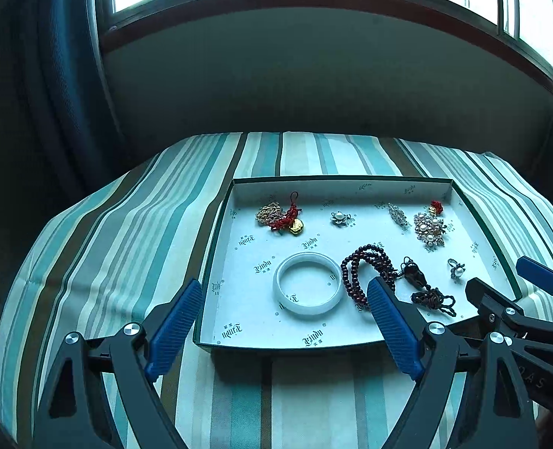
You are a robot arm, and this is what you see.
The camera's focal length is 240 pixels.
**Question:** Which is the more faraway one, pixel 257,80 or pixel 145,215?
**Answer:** pixel 257,80

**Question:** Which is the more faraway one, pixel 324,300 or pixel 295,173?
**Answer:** pixel 295,173

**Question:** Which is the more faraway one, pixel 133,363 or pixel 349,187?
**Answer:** pixel 349,187

